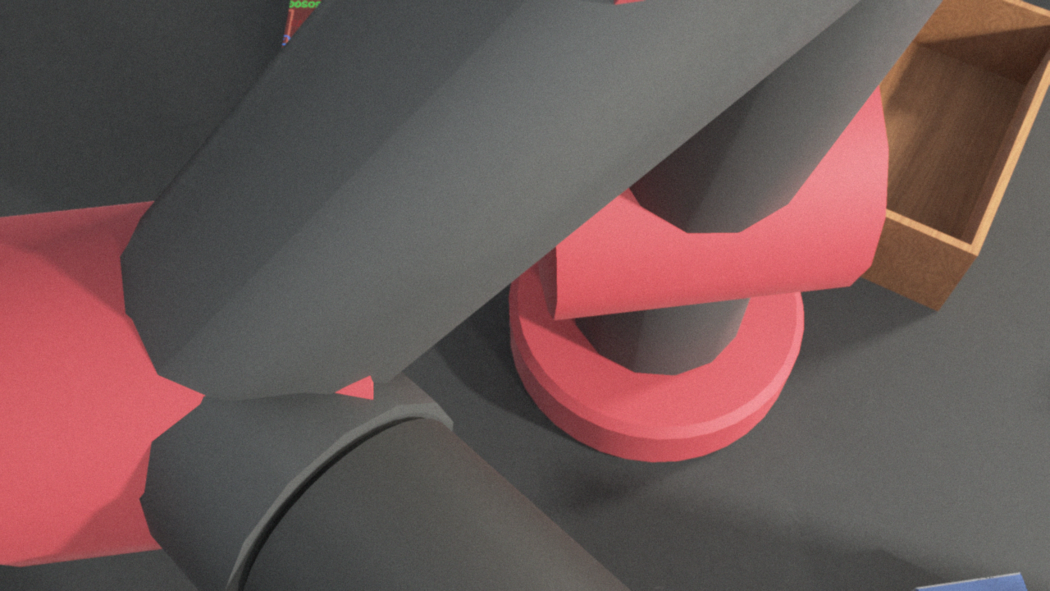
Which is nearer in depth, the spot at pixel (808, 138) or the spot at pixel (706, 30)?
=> The spot at pixel (706, 30).
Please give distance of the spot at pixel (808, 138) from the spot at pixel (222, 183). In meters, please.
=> About 0.151 m.
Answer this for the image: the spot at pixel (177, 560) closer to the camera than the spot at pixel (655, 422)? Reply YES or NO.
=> YES.
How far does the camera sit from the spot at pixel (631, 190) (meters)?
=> About 0.332 m.
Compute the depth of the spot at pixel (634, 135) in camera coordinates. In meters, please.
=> About 0.202 m.
